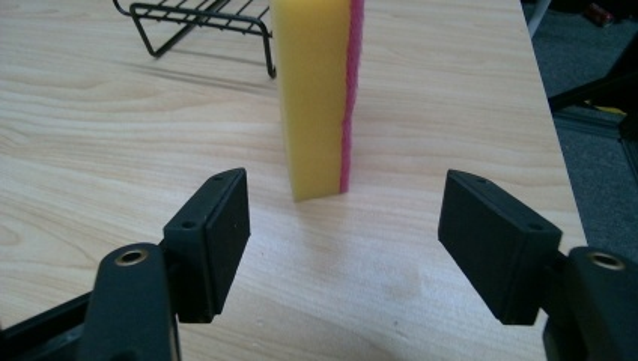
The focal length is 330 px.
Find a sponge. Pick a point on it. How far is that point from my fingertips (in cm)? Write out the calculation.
Where the fingertips would meet: at (344, 199), depth ≈ 11.2 cm
Sponge: at (319, 91), depth ≈ 12.5 cm
Forward = object depth − fingertip depth = 12.5 − 11.2 = 1.3 cm
Right of the fingertips ≈ -0.8 cm
Down from the fingertips ≈ -4.1 cm
Distance = √(forward² + right² + down²) = √(1.3² + (-0.8)² + (-4.1)²) = 4.4 cm
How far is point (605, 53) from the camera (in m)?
1.358
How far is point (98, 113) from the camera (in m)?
0.230
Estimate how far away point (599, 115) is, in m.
1.162
